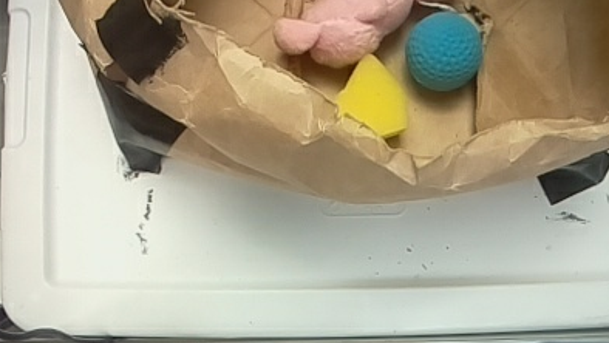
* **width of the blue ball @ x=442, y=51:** 4 cm
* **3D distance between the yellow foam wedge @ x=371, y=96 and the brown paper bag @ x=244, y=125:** 11 cm
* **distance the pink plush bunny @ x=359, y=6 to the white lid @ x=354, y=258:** 13 cm
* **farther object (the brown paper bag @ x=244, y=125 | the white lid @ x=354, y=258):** the white lid
